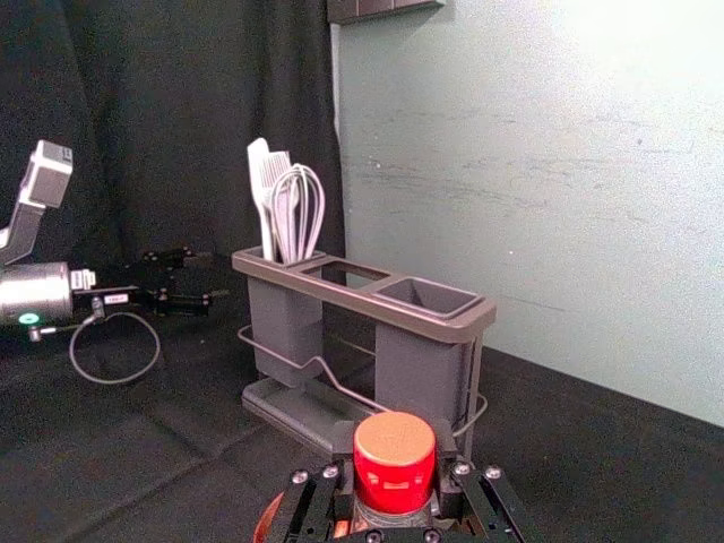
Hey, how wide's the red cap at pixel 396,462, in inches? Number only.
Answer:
1.0
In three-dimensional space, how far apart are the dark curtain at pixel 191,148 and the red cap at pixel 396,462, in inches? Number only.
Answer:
35.6
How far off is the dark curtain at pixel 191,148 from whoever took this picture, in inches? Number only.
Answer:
35.6
